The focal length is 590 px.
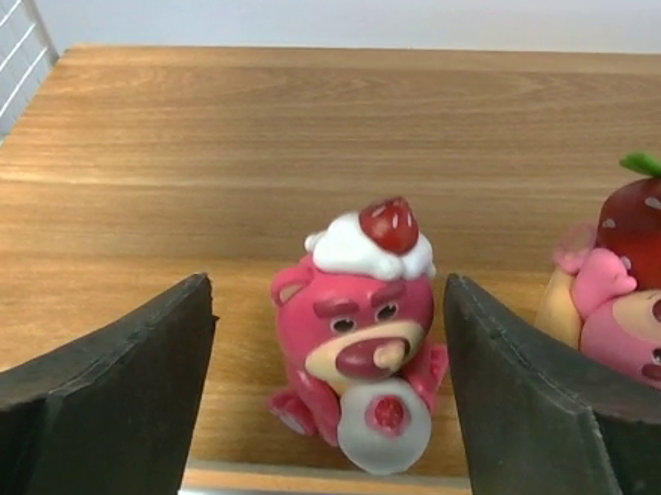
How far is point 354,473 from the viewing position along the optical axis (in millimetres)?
156

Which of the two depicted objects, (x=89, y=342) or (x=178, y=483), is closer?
(x=89, y=342)

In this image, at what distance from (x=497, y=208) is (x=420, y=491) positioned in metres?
0.10

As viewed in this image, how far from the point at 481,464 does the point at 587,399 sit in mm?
41

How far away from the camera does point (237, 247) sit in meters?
0.20

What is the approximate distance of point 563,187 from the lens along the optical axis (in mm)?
211

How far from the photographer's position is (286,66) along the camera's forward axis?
264 mm

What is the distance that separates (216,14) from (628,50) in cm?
35.2

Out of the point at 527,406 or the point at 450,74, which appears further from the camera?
the point at 450,74

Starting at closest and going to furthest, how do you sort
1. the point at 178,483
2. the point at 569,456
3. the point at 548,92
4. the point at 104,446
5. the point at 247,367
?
the point at 569,456 → the point at 104,446 → the point at 178,483 → the point at 247,367 → the point at 548,92

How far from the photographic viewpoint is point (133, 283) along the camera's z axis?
0.20 meters

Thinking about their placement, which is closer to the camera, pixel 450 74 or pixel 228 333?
pixel 228 333

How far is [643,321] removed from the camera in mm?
136

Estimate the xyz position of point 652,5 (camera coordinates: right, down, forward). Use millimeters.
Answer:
(258, -194, 453)

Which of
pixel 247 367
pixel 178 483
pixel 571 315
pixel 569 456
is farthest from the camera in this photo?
pixel 247 367

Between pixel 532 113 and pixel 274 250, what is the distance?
0.12 meters

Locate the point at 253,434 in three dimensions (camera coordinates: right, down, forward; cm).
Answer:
(-2.1, 5.0, 16.3)

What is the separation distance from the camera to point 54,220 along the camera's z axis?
0.21 metres

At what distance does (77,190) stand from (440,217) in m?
0.14

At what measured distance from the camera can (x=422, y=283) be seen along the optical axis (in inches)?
5.19

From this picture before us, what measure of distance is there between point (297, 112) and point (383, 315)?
138 mm

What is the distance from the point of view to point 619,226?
0.471 feet

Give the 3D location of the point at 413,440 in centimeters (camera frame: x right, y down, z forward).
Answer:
(1.9, 4.5, 13.9)
